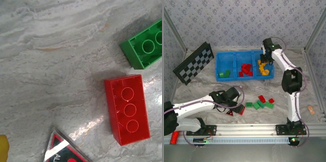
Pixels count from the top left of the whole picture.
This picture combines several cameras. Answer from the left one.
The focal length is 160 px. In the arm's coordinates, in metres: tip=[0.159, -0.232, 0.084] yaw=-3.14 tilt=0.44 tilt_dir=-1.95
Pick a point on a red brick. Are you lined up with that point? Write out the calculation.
Red brick: pixel (128, 109)
Spot straight below the gripper: (73, 115)
Gap right in the picture ≈ 0.052 m
Gap up in the picture ≈ 0.007 m
Picture right, in the arm's axes = (cos(yaw), sin(yaw)) = (cos(-3.14), sin(-3.14)) = (-1.000, -0.002)
Picture up, in the arm's axes = (-sin(yaw), cos(yaw)) = (0.002, -1.000)
Move = gap right * picture right + gap up * picture up = 0.052 * (-1.000, -0.002) + 0.007 * (0.002, -1.000) = (-0.052, -0.007) m
New position = tip + move = (0.159, -0.232) + (-0.052, -0.007) = (0.107, -0.239) m
Length of the move = sqrt((-0.052)^2 + (-0.007)^2) = 0.052 m
Lined up (within 0.02 m)? 0.052 >= 0.02, so no
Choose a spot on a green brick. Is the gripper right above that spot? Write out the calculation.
Green brick: pixel (152, 47)
Spot straight below the gripper: (73, 115)
Gap right in the picture ≈ 0.073 m
Gap up in the picture ≈ 0.067 m
Picture right, in the arm's axes = (cos(yaw), sin(yaw)) = (cos(-3.14), sin(-3.14)) = (-1.000, -0.002)
Picture up, in the arm's axes = (-sin(yaw), cos(yaw)) = (0.002, -1.000)
Move = gap right * picture right + gap up * picture up = 0.073 * (-1.000, -0.002) + 0.067 * (0.002, -1.000) = (-0.073, -0.067) m
New position = tip + move = (0.159, -0.232) + (-0.073, -0.067) = (0.086, -0.299) m
Length of the move = sqrt((-0.073)^2 + (-0.067)^2) = 0.099 m
Lined up (within 0.02 m)? 0.099 >= 0.02, so no
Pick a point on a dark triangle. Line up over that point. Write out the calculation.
Dark triangle: pixel (67, 160)
Spot straight below the gripper: (73, 115)
Gap right in the picture ≈ -0.007 m
Gap up in the picture ≈ -0.045 m
Picture right, in the arm's axes = (cos(yaw), sin(yaw)) = (cos(-3.14), sin(-3.14)) = (-1.000, -0.002)
Picture up, in the arm's axes = (-sin(yaw), cos(yaw)) = (0.002, -1.000)
Move = gap right * picture right + gap up * picture up = -0.007 * (-1.000, -0.002) + (-0.045) * (0.002, -1.000) = (0.007, 0.045) m
New position = tip + move = (0.159, -0.232) + (0.007, 0.045) = (0.166, -0.187) m
Length of the move = sqrt(0.007^2 + 0.045^2) = 0.046 m
Lined up before moving (within 0.02 m)? 0.046 >= 0.02, so no
